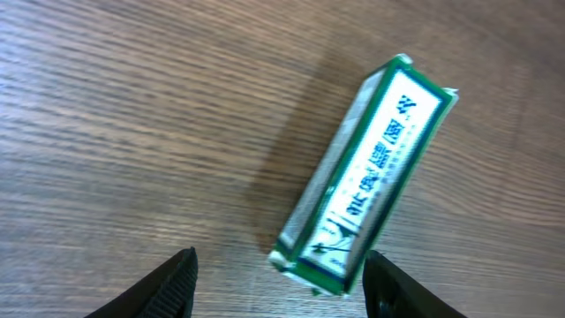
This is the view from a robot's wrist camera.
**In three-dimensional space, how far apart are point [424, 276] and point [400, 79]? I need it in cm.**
11.8 centimetres

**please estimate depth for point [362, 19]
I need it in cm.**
13.9 centimetres

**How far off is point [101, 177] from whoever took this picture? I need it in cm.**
10.5 centimetres

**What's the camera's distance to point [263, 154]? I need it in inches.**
5.0 inches

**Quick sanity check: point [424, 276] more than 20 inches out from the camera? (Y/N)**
N

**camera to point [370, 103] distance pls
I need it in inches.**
4.5 inches

